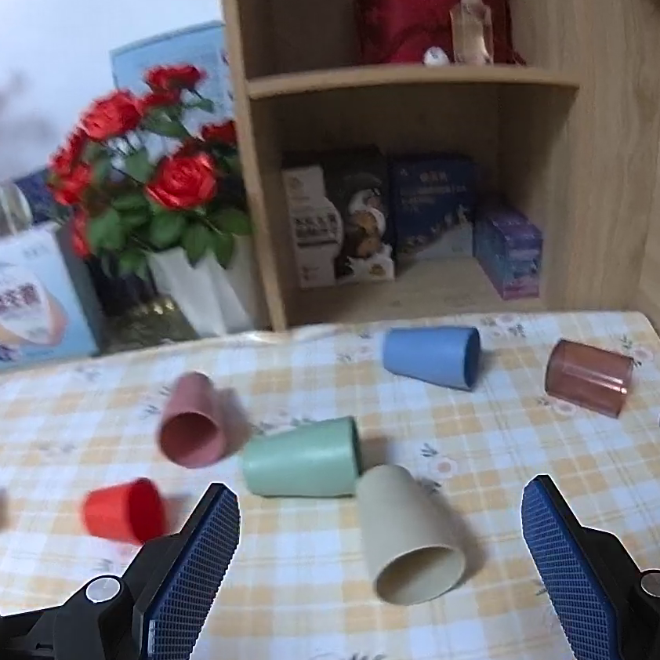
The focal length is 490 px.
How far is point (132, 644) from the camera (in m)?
0.064
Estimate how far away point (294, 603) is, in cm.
35.6
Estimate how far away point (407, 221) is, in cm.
87.6
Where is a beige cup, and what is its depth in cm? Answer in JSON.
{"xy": [411, 533], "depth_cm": 33.0}
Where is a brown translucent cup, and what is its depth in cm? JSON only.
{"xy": [588, 378], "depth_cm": 49.8}
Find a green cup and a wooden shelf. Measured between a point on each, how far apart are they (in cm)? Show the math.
Green cup: at (299, 456), depth ≈ 41.7 cm
Wooden shelf: at (407, 78), depth ≈ 48.7 cm
Offset in the image plane ≈ 42.6 cm
Depth offset = 48.7 − 41.7 = 7.0 cm
Distance = √(offset in the image plane² + depth offset²) = √(42.6² + 7.0²) = 43.2 cm
